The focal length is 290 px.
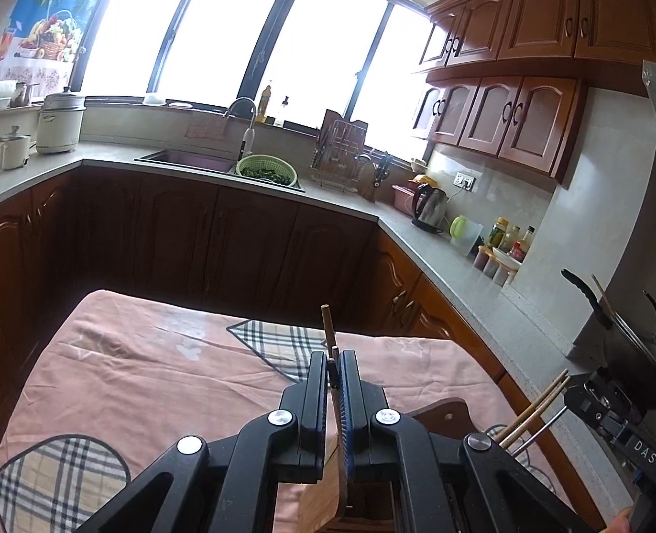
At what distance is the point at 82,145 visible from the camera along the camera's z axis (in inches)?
45.77

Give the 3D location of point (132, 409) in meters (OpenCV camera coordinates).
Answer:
(-0.221, 0.159, 0.262)

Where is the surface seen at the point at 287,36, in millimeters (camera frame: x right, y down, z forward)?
(-234, -1363, 1409)

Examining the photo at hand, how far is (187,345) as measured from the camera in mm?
385

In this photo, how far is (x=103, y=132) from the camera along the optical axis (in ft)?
4.201

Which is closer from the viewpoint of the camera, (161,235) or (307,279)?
(161,235)

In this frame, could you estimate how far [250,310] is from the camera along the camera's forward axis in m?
1.404

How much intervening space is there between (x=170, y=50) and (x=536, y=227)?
6.980 ft

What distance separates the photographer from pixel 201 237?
3.906 feet

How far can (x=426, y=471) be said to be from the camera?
55 millimetres

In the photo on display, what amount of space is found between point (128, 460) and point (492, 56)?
1568 millimetres

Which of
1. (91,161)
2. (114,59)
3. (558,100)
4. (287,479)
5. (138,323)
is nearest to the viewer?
(287,479)

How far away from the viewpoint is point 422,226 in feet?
4.860

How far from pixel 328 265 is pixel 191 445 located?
132.5 centimetres

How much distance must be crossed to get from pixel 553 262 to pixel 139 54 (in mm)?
2278

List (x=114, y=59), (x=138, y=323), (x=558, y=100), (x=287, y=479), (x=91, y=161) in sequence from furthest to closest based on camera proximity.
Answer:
(x=114, y=59) > (x=91, y=161) > (x=558, y=100) > (x=138, y=323) > (x=287, y=479)

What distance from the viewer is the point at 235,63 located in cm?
142.5

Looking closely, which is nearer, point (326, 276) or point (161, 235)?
point (161, 235)

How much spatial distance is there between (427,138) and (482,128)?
1.697 ft

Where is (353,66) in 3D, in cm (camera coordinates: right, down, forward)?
(15.6, -123.7, 159.0)

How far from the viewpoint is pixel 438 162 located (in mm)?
1759

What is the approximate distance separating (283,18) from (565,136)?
1585 mm

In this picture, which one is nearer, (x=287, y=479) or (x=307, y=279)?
(x=287, y=479)
